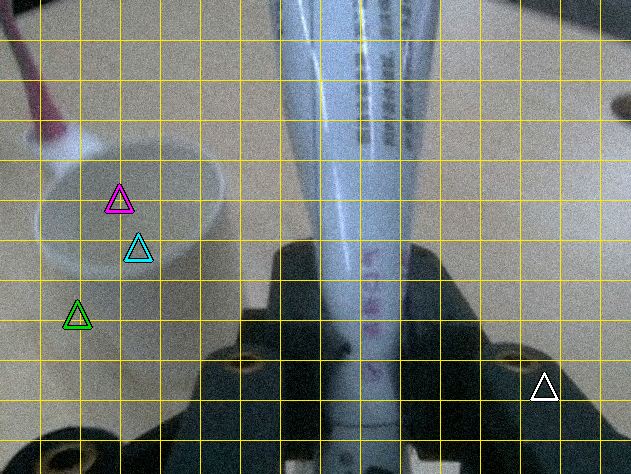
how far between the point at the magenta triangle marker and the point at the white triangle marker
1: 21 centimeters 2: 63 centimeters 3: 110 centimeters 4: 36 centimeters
1

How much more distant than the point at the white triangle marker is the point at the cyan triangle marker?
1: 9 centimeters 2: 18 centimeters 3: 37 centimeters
2

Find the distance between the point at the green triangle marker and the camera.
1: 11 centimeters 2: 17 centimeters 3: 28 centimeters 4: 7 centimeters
3

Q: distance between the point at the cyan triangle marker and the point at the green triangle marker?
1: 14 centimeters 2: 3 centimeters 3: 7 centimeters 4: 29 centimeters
3

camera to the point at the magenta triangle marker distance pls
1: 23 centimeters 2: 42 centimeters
1

